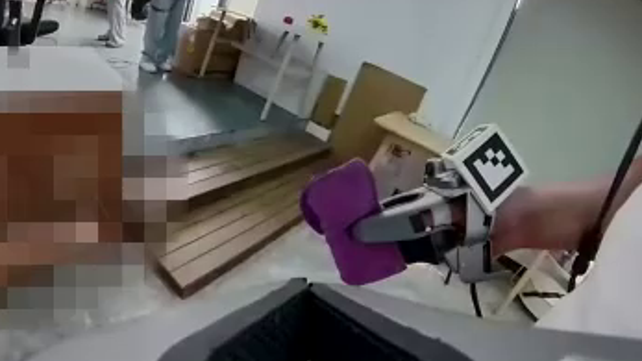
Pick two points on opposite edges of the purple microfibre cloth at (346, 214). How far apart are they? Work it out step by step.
Actual span ≈ 13.2 cm
Edge pixels: (326, 172), (377, 281)
Span in pixels = √((377 - 326)² + (281 - 172)²) = 120 px
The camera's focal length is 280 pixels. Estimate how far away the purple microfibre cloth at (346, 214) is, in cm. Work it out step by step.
Depth = focal length × actual span / span in pixels = 280 × 13.2 / 120 = 30.8 cm
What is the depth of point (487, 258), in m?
0.246
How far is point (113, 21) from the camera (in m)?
2.836
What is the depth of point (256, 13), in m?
3.052
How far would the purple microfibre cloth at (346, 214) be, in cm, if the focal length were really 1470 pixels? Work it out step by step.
Depth = focal length × actual span / span in pixels = 1470 × 13.2 / 120 = 161.7 cm
